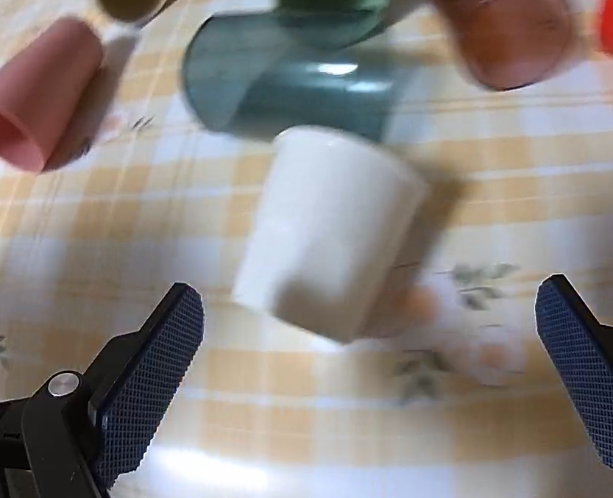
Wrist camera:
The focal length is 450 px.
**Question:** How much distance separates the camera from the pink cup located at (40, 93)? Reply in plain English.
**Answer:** The camera is separated from the pink cup located at (40, 93) by 24.4 cm.

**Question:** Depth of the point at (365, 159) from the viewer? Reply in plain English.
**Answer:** The point at (365, 159) sits 15.0 cm from the camera.

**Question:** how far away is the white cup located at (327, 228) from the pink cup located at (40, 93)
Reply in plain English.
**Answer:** The pink cup located at (40, 93) and the white cup located at (327, 228) sit about 22.0 cm from each other.

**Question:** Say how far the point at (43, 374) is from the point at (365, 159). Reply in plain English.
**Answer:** A straight line from the point at (43, 374) to the point at (365, 159) would be 20.7 cm long.

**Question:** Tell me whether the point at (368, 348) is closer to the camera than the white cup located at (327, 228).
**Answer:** nope

